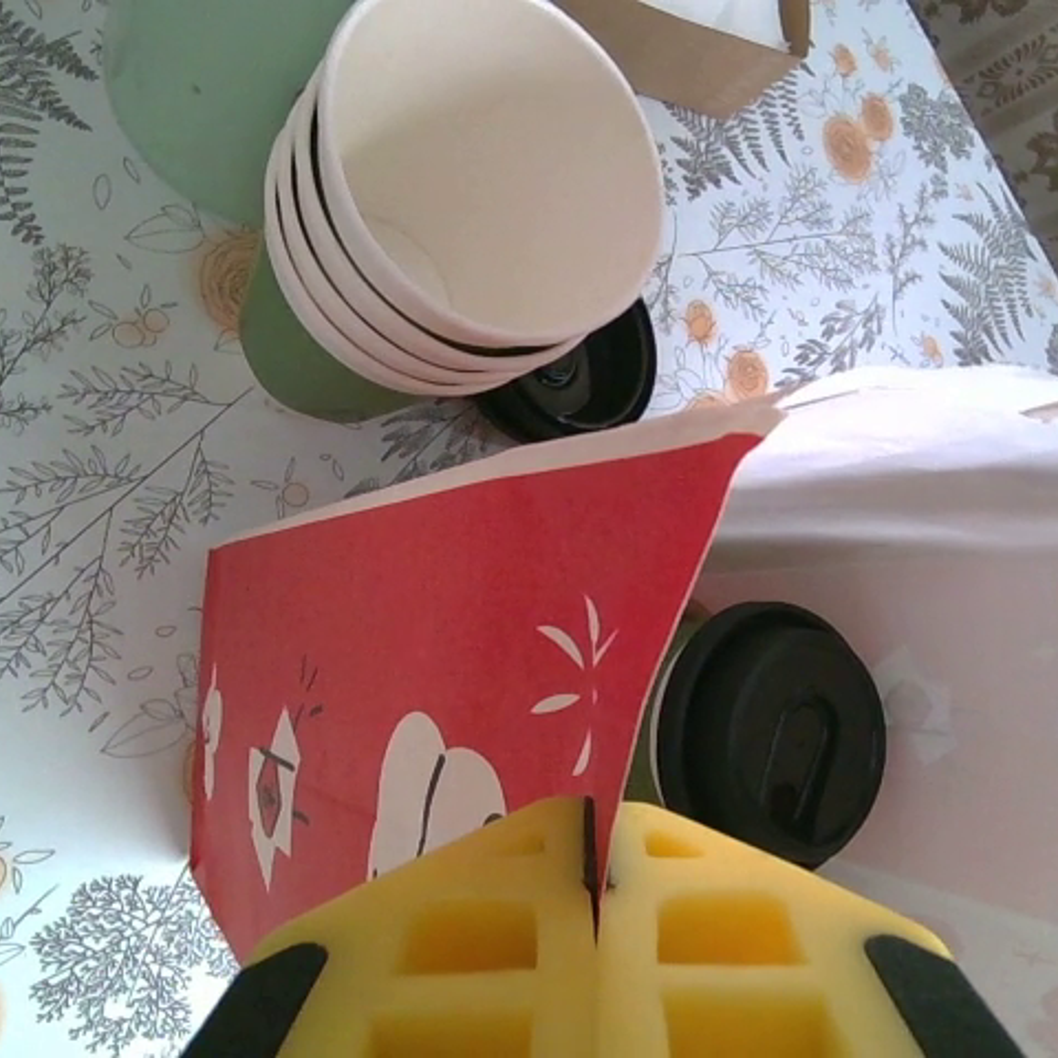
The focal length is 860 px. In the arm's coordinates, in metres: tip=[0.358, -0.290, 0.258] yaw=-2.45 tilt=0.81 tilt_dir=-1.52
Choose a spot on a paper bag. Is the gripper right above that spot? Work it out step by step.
Paper bag: at (435, 649)
Spot straight below the gripper: (474, 809)
Gap right in the image ≈ -0.006 m
Gap up in the image ≈ 0.023 m
Image right, in the arm's axes = (cos(yaw), sin(yaw)) = (cos(-2.45), sin(-2.45)) = (-0.770, -0.638)
Image up, in the arm's axes = (-sin(yaw), cos(yaw)) = (0.638, -0.770)
Move = gap right · image right + gap up · image up = -0.006 · (-0.770, -0.638) + 0.023 · (0.638, -0.770) = (0.019, -0.014) m
Target = tip + move = (0.358, -0.290) + (0.019, -0.014) = (0.377, -0.304) m
Length of the move = √(0.019² + (-0.014)²) = 0.024 m
Lined up (within 0.02 m)? 0.024 ≥ 0.02, so no
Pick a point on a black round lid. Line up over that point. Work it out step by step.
Black round lid: at (598, 386)
Spot straight below the gripper: (474, 809)
Gap right in the image ≈ 0.142 m
Gap up in the image ≈ 0.141 m
Image right, in the arm's axes = (cos(yaw), sin(yaw)) = (cos(-2.45), sin(-2.45)) = (-0.770, -0.638)
Image up, in the arm's axes = (-sin(yaw), cos(yaw)) = (0.638, -0.770)
Move = gap right · image right + gap up · image up = 0.142 · (-0.770, -0.638) + 0.141 · (0.638, -0.770) = (-0.019, -0.199) m
Target = tip + move = (0.358, -0.290) + (-0.019, -0.199) = (0.339, -0.489) m
Length of the move = √((-0.019)² + (-0.199)²) = 0.200 m
Lined up before the move (within 0.02 m)? 0.200 ≥ 0.02, so no
